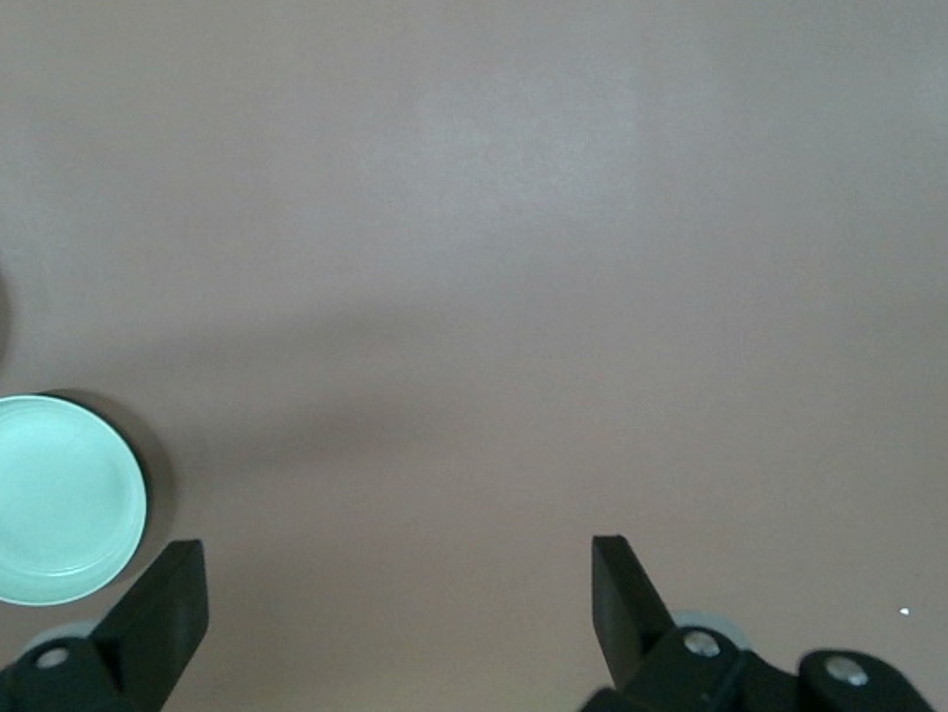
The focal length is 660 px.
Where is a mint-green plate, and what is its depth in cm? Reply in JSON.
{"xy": [34, 490], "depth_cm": 59.8}
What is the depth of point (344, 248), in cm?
59.5
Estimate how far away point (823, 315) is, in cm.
62.0
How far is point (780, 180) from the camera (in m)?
0.603
